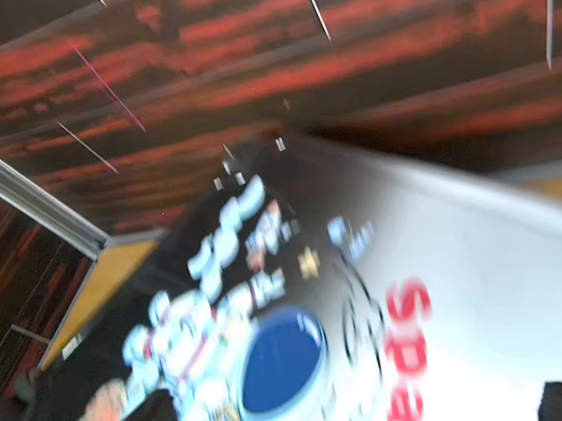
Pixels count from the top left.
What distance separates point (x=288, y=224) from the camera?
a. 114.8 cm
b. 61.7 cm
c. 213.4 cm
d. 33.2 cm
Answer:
d
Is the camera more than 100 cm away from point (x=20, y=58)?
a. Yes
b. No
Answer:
b
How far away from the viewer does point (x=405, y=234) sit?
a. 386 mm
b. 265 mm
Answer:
b
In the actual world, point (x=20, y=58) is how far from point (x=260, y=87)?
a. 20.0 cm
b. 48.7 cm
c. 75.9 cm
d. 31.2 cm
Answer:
d
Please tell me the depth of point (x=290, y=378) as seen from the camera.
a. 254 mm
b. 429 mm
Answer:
a
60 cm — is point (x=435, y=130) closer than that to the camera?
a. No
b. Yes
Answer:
b
